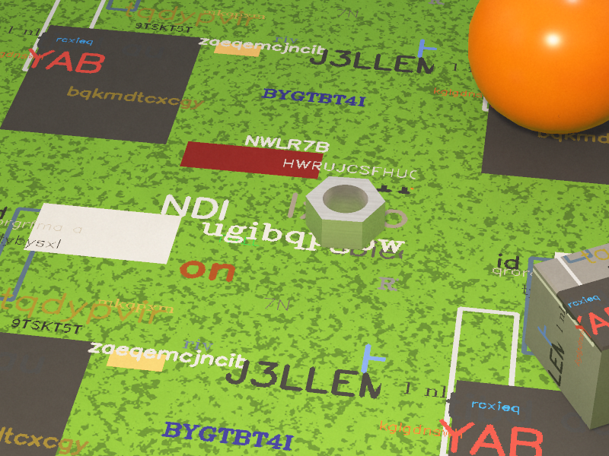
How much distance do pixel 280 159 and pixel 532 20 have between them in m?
0.112

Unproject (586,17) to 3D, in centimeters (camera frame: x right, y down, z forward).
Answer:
(10.6, -7.9, 64.4)

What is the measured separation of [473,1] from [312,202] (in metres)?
0.176

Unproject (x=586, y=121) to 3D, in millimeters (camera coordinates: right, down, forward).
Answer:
(109, -41, 663)

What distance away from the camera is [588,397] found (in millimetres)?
556

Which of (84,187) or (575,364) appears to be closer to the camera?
(575,364)

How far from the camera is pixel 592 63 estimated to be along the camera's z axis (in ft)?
2.114

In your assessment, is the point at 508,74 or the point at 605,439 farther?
the point at 508,74

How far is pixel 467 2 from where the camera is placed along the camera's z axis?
764 millimetres

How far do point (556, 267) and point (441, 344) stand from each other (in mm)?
52

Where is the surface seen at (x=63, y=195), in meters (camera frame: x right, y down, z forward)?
(-0.092, -0.012, 0.657)

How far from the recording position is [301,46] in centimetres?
73.6

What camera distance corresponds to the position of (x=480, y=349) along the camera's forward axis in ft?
1.941

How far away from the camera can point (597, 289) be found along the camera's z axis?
0.560 m

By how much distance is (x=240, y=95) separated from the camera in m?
0.709

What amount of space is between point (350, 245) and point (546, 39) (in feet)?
0.353

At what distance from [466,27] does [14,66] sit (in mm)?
195

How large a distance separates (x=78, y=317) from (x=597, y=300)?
0.593 ft

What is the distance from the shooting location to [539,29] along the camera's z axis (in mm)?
645

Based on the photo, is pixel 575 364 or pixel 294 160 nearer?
pixel 575 364

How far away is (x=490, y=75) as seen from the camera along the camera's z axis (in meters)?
0.662
